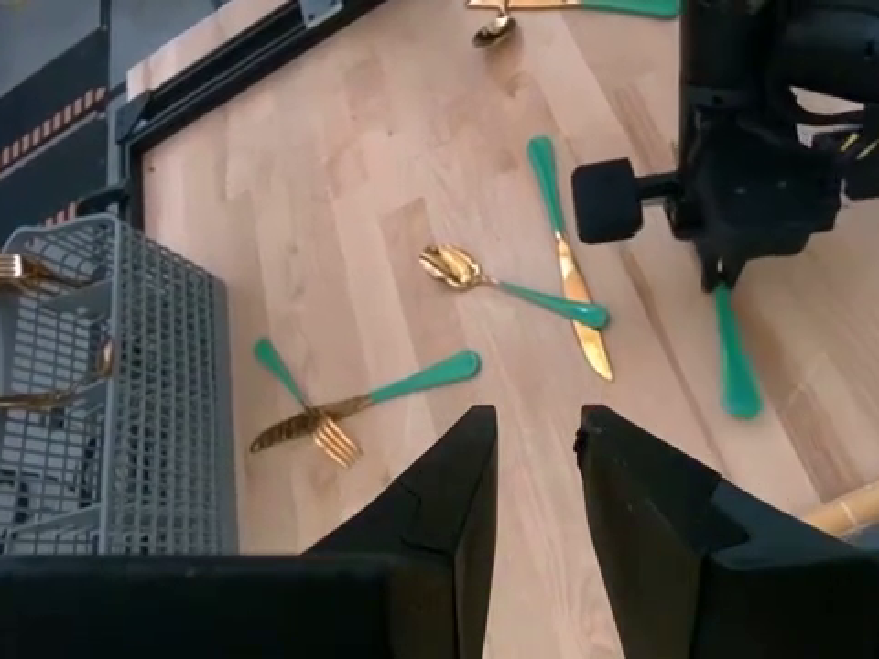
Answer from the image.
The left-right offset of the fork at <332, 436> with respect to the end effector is 141mm to the left.
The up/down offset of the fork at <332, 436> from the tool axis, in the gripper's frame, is 194mm down.
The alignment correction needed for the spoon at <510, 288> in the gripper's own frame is 7mm to the right and 72mm down.
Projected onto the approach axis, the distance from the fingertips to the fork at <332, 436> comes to 343mm.
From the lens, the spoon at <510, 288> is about 481mm away.
